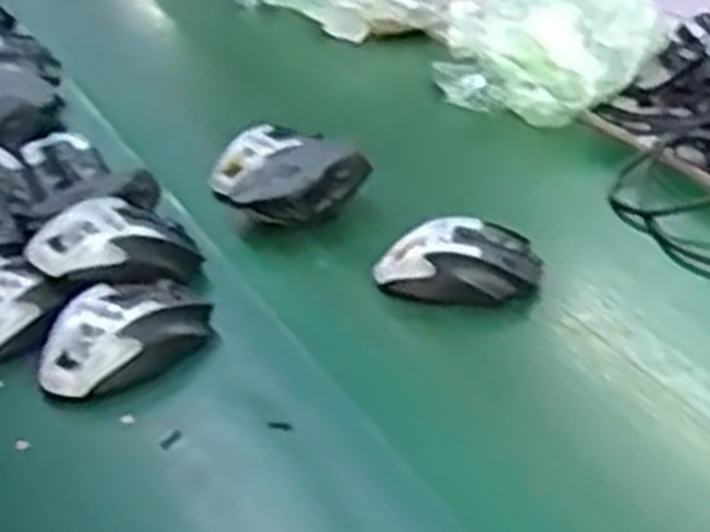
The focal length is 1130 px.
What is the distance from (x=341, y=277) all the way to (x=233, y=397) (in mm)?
180

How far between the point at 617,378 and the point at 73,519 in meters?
0.329

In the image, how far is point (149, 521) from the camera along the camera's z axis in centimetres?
60.1

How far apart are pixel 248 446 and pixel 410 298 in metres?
0.203

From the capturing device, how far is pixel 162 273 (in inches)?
30.88

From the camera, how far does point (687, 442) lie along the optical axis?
25.83 inches

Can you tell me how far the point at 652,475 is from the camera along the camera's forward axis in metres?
0.661

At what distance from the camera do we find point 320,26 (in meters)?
1.348

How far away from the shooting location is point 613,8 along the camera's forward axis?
1.131 m

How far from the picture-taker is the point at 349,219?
930mm

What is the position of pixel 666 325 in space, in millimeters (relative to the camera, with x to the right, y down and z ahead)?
(242, 45, 853)

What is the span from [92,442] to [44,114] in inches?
19.98

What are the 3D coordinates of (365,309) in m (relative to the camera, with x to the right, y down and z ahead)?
(0.008, 0.032, 0.817)

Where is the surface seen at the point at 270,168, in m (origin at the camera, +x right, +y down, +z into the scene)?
(-0.065, -0.078, 0.944)

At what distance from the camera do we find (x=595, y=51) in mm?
1089

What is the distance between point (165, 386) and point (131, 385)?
2.0 centimetres

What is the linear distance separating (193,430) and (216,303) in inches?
5.06

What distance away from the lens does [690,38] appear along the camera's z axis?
122.9 cm
